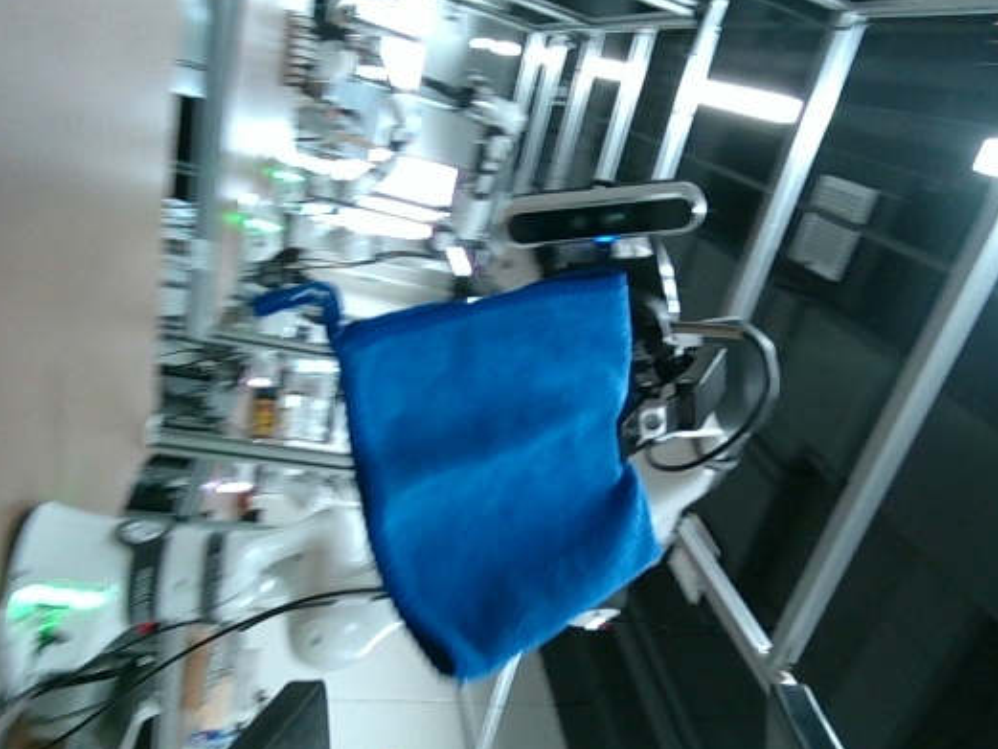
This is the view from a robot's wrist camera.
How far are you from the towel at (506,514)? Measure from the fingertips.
roughly 16.4 cm
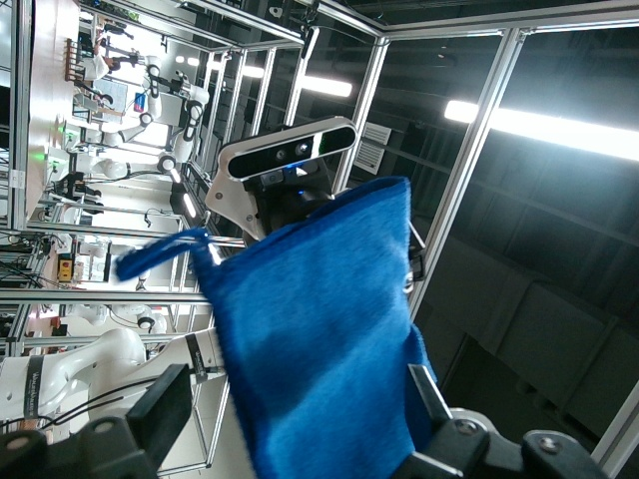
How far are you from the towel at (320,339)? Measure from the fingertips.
roughly 4.5 cm
